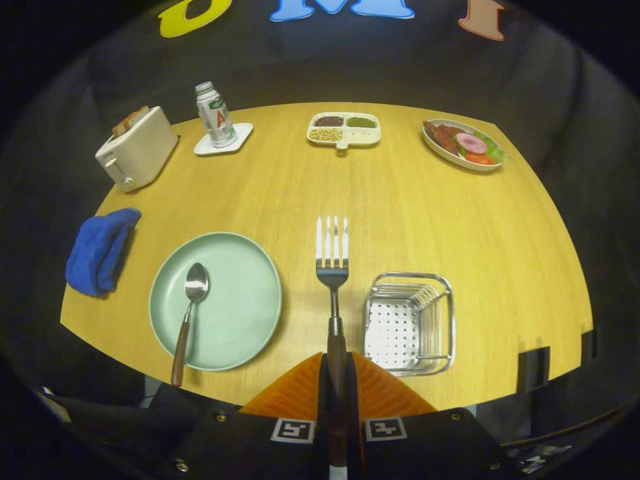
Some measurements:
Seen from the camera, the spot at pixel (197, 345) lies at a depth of 0.257 metres.
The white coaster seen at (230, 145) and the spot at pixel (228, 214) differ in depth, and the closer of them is the spot at pixel (228, 214).
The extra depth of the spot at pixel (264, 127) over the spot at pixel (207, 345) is 0.266 metres.
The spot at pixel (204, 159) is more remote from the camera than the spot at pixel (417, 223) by 0.134 metres.
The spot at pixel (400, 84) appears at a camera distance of 0.490 metres.
